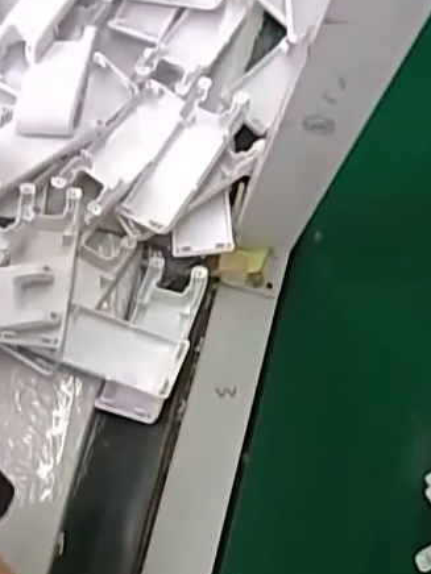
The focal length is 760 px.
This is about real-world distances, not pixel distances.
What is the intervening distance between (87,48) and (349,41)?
0.822ft

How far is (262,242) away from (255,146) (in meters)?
0.062

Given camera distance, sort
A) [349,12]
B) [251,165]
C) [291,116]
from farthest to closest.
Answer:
[251,165]
[291,116]
[349,12]

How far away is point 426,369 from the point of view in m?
0.555

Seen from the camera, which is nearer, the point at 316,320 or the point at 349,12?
the point at 349,12

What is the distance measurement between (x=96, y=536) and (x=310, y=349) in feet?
0.718

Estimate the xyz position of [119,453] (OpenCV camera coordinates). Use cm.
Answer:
(-5.9, 10.2, 45.6)

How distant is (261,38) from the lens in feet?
1.910

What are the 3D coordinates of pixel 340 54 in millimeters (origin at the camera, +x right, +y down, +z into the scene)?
(52, -98, 342)

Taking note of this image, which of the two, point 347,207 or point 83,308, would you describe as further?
point 347,207

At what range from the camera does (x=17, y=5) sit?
53.2cm

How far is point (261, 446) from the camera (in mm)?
588

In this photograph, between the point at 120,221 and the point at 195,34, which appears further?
the point at 195,34

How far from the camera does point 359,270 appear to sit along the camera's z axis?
0.551m

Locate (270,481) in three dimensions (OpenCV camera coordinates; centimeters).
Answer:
(4.3, 15.2, 58.8)

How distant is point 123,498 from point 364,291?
0.227 meters

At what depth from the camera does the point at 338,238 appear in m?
0.542

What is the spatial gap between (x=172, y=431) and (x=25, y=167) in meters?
0.191

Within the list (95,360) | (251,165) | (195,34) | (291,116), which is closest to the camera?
(291,116)

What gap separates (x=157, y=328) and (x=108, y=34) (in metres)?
0.219

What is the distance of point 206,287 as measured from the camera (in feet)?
1.611

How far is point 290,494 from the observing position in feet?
1.918

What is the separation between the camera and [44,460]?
1.466 feet
